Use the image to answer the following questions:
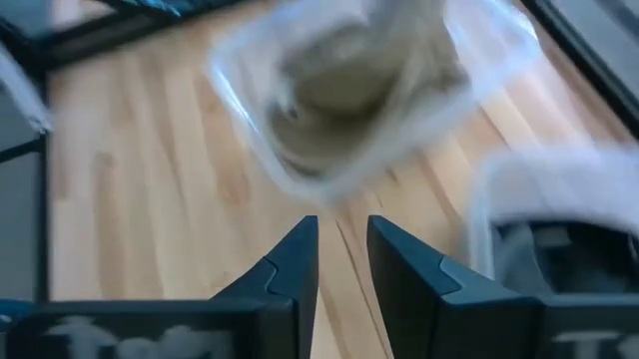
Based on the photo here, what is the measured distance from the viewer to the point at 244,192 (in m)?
0.417

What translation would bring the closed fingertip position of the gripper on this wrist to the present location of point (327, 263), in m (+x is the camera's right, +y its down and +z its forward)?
(0.000, 0.077, 0.263)

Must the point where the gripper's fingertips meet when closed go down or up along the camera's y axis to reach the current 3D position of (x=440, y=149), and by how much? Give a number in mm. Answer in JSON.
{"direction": "up", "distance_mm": 58}

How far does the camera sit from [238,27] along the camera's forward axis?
20.47 inches

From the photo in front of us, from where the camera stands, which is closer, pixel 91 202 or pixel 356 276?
pixel 356 276

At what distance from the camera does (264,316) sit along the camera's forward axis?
1.54 inches

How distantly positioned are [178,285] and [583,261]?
1.449 ft

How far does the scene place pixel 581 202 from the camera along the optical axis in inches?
14.14

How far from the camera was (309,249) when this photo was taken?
80 millimetres

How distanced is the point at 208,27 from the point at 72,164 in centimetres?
29.4

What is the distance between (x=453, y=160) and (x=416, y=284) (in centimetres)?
36.3

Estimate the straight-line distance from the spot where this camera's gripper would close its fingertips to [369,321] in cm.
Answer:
27.5

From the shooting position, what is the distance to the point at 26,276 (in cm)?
41.0

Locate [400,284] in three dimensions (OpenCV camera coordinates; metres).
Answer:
(0.019, 0.024, 0.076)

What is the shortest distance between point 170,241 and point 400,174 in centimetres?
29.9

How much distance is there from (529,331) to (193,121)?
48.6cm

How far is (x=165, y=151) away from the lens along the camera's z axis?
454 mm

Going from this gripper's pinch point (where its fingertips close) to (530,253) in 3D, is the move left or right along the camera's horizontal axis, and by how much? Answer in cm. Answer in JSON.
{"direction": "right", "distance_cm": 21.0}

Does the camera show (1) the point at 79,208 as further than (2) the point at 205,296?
Yes

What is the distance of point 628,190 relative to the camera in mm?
357

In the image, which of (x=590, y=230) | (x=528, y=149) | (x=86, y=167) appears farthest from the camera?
(x=86, y=167)

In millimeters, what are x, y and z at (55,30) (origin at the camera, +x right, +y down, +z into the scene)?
(-442, -253, 541)

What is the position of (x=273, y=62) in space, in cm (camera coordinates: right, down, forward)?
(-6.8, -17.7, 48.5)

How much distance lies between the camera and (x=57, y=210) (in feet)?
1.447

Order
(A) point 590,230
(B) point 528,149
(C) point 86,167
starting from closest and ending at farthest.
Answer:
(A) point 590,230, (B) point 528,149, (C) point 86,167

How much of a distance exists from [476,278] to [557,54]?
0.499 metres
